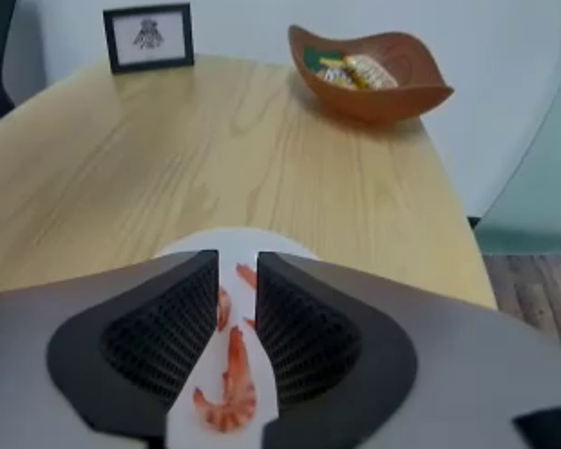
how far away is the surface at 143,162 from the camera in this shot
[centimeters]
approximately 26.7 centimeters

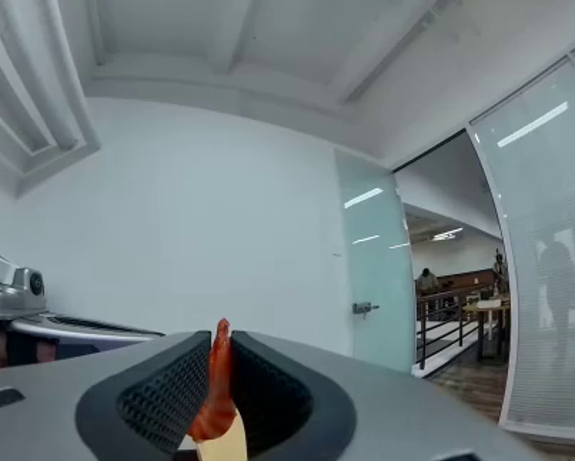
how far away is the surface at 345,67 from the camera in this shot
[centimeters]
approximately 221.8 centimeters

